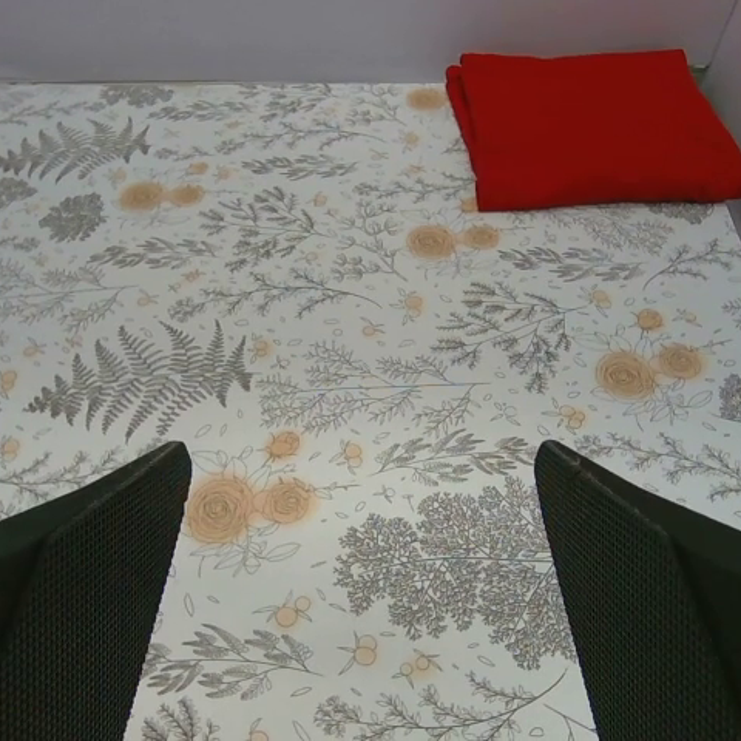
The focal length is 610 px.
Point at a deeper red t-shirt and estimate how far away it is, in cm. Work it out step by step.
Pixel: (590, 124)
Edges: (460, 133), (725, 127)
Span in the image = sqrt((725 - 460)**2 + (133 - 127)**2) = 265 px
Real span ~ 22.7 cm
Distance from the camera = focal length * real span / span in the image = 610 * 22.7 / 265 = 52.3 cm
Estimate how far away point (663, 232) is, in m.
0.482
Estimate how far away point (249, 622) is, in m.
0.329
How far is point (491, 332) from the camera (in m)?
0.434
